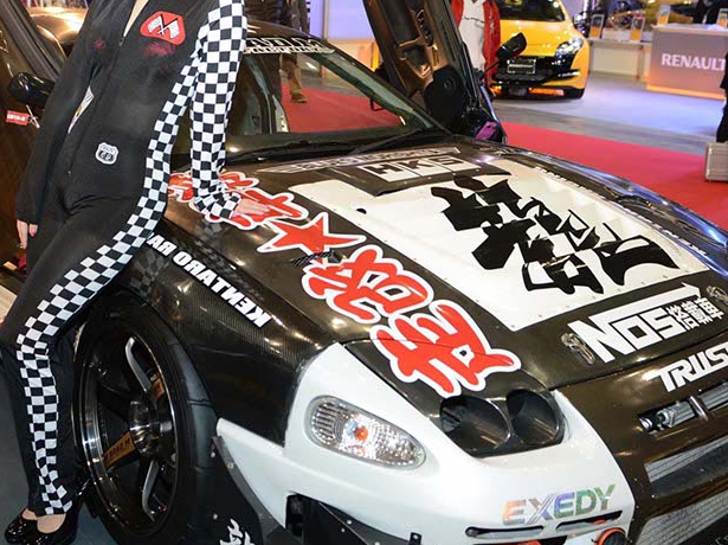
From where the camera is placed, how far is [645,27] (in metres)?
16.3

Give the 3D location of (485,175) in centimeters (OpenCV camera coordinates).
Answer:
(36, -28, 284)

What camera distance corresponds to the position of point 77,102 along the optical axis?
218 cm

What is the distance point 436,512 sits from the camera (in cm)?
178

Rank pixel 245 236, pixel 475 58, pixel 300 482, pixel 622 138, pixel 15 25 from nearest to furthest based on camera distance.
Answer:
pixel 300 482 < pixel 245 236 < pixel 15 25 < pixel 475 58 < pixel 622 138

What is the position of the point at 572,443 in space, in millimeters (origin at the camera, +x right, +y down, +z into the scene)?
(396, 324, 1885)

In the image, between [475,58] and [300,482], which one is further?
[475,58]

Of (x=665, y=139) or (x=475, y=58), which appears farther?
(x=665, y=139)

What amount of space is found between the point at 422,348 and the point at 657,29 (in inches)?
487

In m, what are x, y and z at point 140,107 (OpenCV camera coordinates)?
(-0.48, -0.35, 2.03)

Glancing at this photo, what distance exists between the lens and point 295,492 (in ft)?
6.26

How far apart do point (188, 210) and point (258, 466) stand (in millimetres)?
727

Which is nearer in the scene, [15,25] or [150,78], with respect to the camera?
[150,78]

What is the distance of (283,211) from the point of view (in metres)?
2.41

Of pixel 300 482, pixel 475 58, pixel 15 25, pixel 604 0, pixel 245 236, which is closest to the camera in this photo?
pixel 300 482

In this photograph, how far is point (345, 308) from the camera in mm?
2034

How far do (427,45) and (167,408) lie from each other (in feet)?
6.65

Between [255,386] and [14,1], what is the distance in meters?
1.59

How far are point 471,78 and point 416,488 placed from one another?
2.24m

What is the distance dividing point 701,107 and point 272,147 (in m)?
9.74

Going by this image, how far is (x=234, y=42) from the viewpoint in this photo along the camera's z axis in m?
2.06

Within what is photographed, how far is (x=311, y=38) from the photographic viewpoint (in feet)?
11.2

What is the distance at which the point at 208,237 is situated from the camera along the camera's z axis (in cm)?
227
